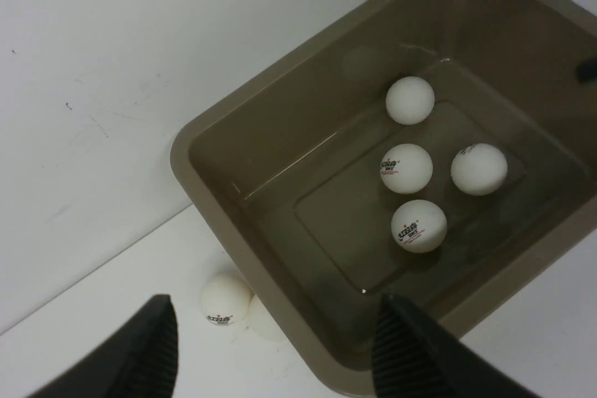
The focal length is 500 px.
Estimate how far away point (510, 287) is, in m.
0.28
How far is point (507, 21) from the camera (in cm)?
39.7
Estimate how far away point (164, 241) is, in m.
0.43
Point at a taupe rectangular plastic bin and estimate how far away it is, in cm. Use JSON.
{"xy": [277, 153], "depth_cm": 42.5}
